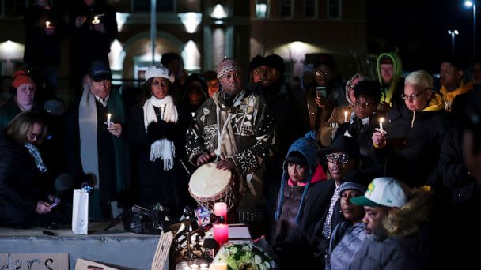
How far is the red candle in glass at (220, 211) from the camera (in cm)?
788.3
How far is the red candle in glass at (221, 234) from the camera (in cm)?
736.3
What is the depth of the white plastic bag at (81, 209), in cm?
771.9
